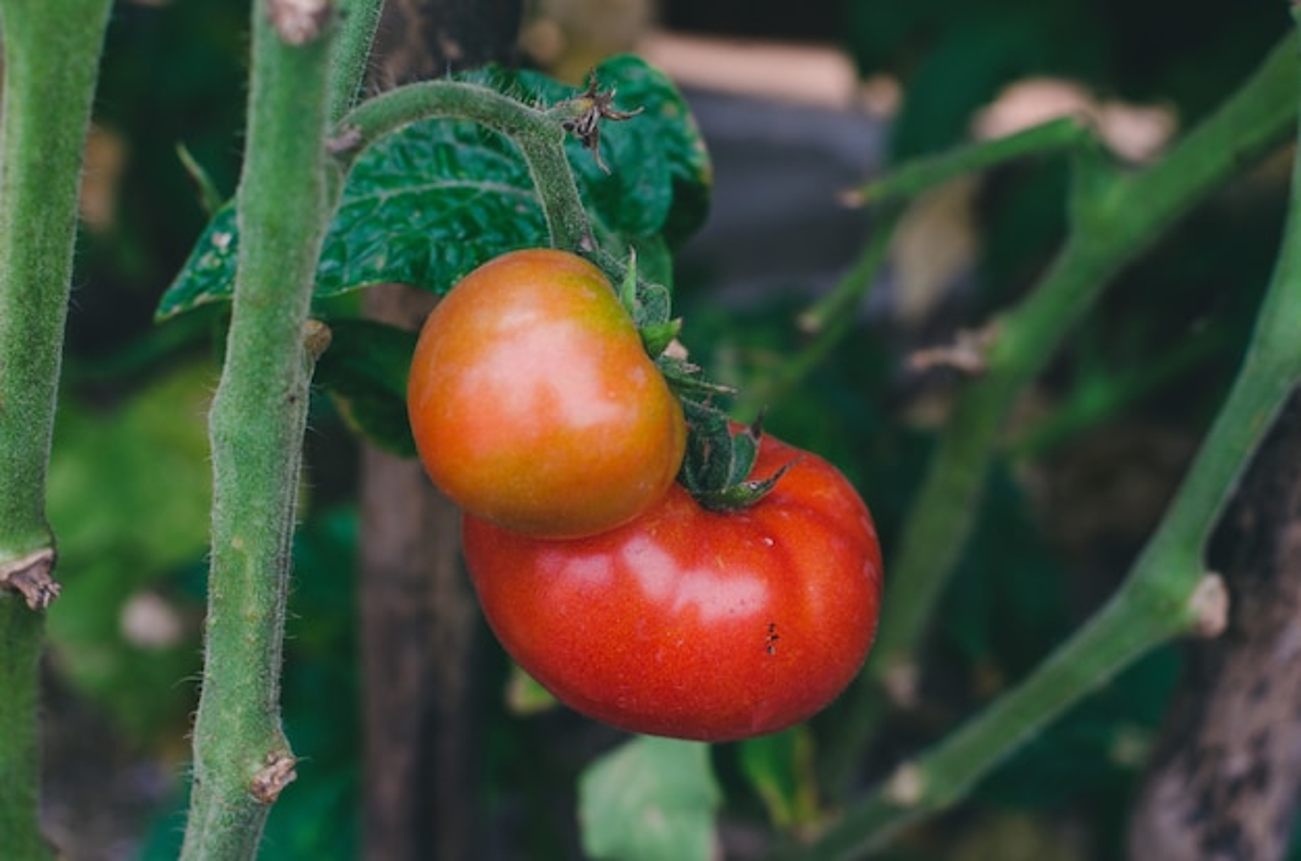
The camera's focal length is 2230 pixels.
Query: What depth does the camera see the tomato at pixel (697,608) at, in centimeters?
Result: 40.0cm
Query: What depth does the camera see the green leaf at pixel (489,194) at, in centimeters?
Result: 45.1cm
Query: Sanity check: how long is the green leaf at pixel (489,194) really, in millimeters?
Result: 113mm
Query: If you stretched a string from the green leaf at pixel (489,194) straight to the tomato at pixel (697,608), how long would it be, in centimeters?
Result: 10.3cm
